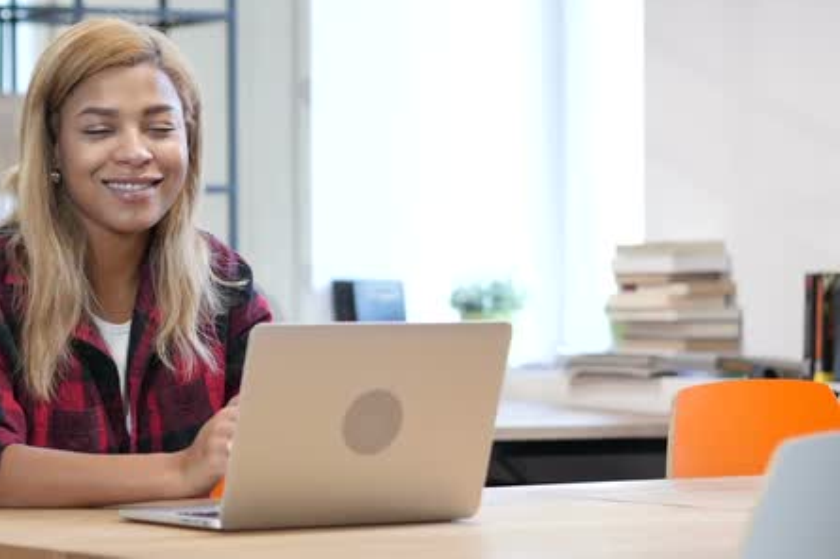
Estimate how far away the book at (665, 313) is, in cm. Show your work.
Endpoints: (606, 313), (739, 314)
Physical size ≈ 34.0 cm
Size in pixels = √((739 - 606)² + (314 - 313)²) = 133 px
Focal length ≈ 1990 px
Distance = focal length · physical size / size in pixels = 1990 · 34.0 / 133 = 508.7 cm
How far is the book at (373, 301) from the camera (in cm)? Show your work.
Endpoints: (331, 300), (404, 300)
Physical size ≈ 23.4 cm
Size in pixels = 404 - 331 = 73 px
Distance = focal length · physical size / size in pixels = 1990 · 23.4 / 73 = 637.9 cm
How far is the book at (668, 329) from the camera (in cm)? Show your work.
Endpoints: (611, 331), (741, 329)
Physical size ≈ 33.2 cm
Size in pixels = √((741 - 611)² + (331 - 329)²) = 130 px
Distance = focal length · physical size / size in pixels = 1990 · 33.2 / 130 = 508.2 cm
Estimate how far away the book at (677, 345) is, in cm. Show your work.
Endpoints: (615, 345), (741, 345)
Physical size ≈ 32.3 cm
Size in pixels = 741 - 615 = 126 px
Distance = focal length · physical size / size in pixels = 1990 · 32.3 / 126 = 510.1 cm
